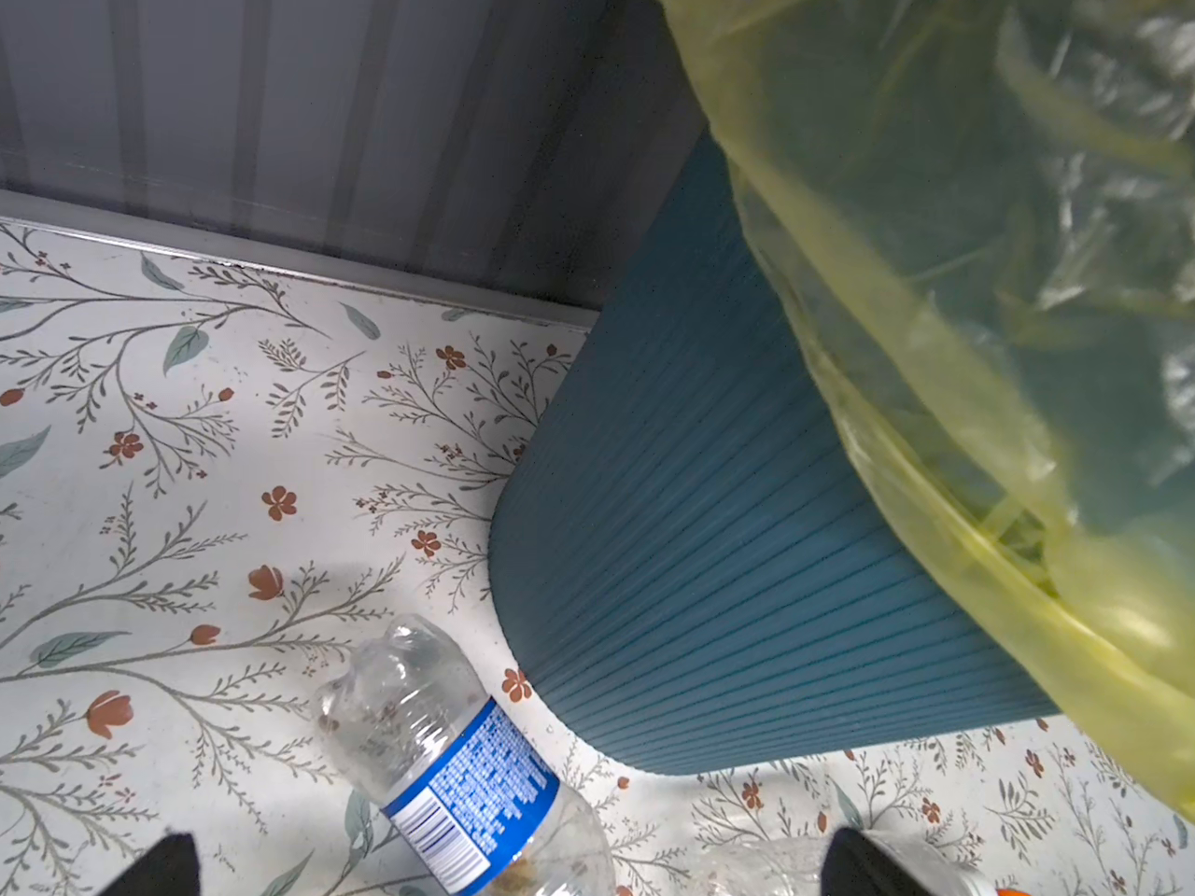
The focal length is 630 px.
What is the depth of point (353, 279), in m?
0.400
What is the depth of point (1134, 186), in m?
0.077
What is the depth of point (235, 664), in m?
0.264
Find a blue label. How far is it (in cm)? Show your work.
Location: (472, 809)
Edges: (435, 760), (523, 848)
Apparent size = √((523 - 435)² + (848 - 760)²) = 124 px
Real size ≈ 4.2 cm
Distance from the camera = focal length · real size / apparent size = 630 · 4.2 / 124 = 21.3 cm
